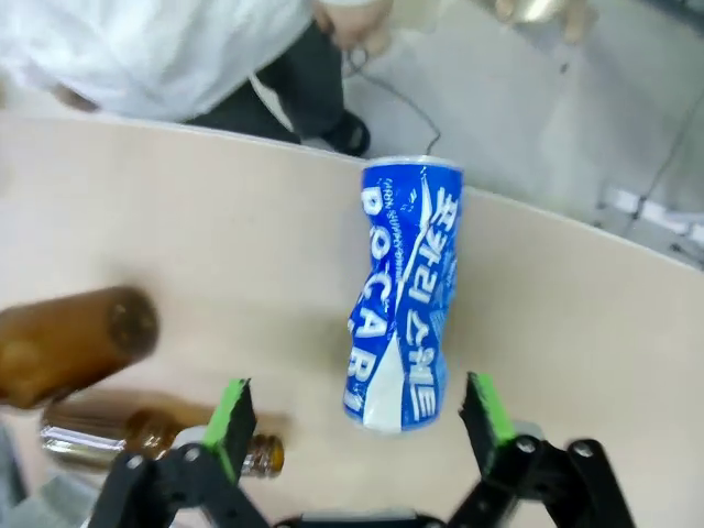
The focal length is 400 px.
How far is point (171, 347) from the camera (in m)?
0.25
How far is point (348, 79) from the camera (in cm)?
109.3
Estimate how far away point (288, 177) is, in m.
0.23
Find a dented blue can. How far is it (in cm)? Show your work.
Pixel: (402, 298)
Endpoints: (389, 431), (416, 158)
Apparent size = √((416 − 389)² + (431 − 158)²) = 274 px
Physical size ≈ 12.9 cm
Depth = focal length × physical size ÷ apparent size = 400 × 12.9 ÷ 274 = 18.8 cm
